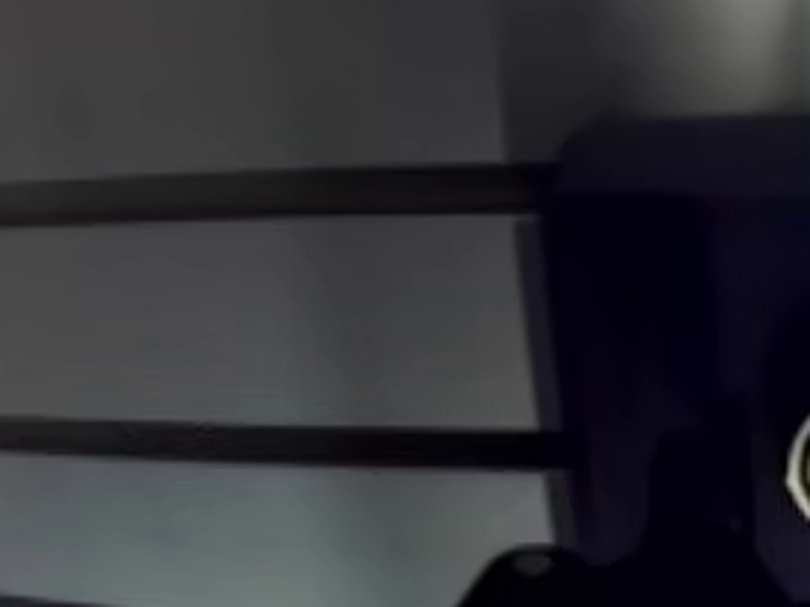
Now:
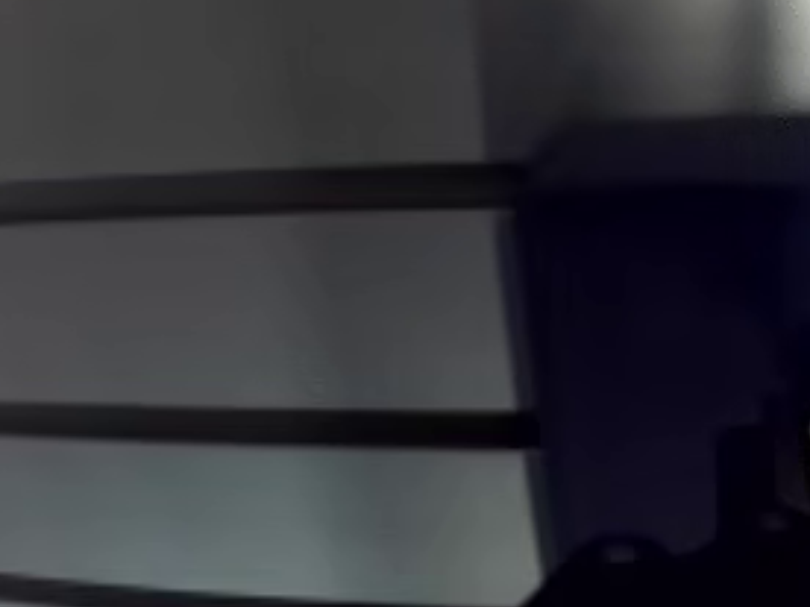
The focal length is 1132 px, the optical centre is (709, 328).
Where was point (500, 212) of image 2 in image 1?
[522, 217]
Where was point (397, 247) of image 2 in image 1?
[411, 255]
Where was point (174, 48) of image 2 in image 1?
[170, 40]
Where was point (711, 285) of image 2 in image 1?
[751, 298]
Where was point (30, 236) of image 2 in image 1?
[19, 241]
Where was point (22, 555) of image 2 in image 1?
[16, 574]
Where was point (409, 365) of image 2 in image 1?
[424, 380]
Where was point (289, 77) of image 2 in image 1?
[293, 72]
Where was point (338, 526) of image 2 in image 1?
[349, 548]
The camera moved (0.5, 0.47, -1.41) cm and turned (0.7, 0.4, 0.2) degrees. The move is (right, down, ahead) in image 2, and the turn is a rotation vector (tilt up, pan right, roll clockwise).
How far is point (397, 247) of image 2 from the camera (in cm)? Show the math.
In image 1: (411, 255)
Lens distortion: too large to triangulate
Estimated depth ≈ 19.8 cm
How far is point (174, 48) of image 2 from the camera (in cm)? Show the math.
In image 1: (170, 40)
Lens distortion: too large to triangulate
Estimated depth ≈ 17.9 cm
